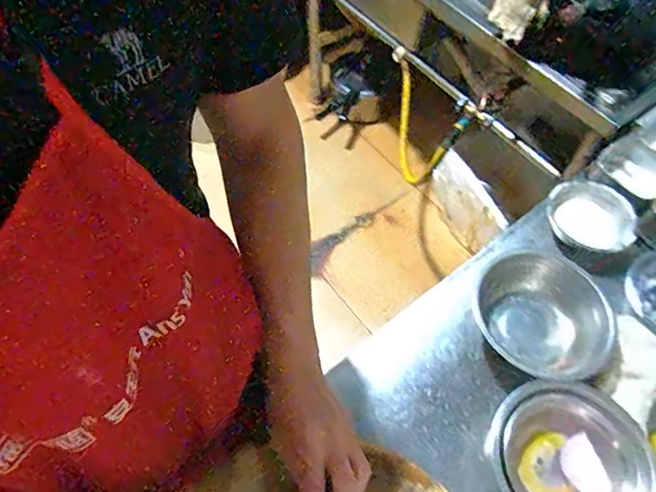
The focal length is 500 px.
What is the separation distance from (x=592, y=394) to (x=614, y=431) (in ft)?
0.153

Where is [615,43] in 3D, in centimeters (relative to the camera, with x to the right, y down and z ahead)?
(72.2, -50.9, 125.6)

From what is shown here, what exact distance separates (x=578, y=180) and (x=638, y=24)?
2.141ft

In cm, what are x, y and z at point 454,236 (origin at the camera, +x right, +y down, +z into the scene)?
(47.0, -3.5, 186.2)

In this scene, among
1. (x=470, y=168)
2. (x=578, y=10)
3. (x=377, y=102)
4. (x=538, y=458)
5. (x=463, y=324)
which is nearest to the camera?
(x=538, y=458)

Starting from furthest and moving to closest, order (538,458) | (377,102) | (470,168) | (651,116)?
(377,102) > (470,168) > (651,116) > (538,458)

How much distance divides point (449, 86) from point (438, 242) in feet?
2.228

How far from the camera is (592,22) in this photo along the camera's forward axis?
4.174ft

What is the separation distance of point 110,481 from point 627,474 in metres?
0.555

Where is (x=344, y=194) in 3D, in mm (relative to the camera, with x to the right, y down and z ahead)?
(70, -216, 2074)

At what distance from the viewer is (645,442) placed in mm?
584

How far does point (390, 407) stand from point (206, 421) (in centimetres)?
29.1

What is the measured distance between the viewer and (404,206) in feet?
6.692

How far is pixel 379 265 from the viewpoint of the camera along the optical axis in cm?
185.2

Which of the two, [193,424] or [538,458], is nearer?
[193,424]

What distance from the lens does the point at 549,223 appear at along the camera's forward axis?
31.62 inches

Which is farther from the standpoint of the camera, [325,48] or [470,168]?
[325,48]

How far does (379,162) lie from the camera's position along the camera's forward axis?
2.109 meters

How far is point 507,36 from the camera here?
3.551 feet

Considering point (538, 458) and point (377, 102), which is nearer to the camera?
point (538, 458)

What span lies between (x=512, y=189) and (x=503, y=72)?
494 mm

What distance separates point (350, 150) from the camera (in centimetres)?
217.4

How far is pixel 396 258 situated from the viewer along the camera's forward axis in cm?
183.6
